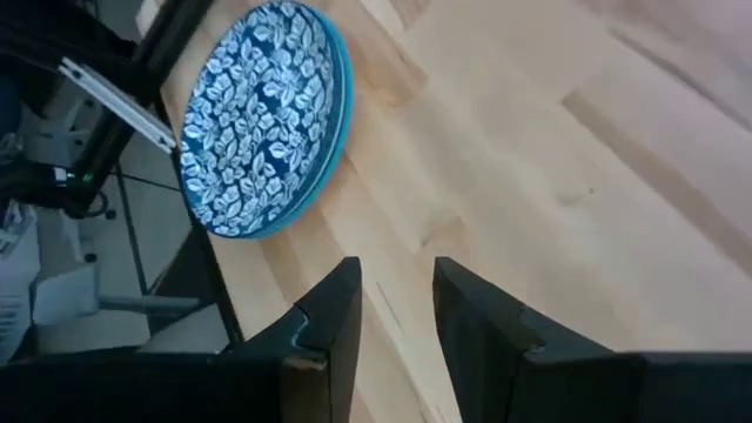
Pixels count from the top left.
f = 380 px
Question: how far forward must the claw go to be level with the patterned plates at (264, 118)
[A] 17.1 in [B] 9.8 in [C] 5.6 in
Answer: [B]

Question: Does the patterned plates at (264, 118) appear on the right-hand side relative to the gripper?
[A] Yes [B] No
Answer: [B]

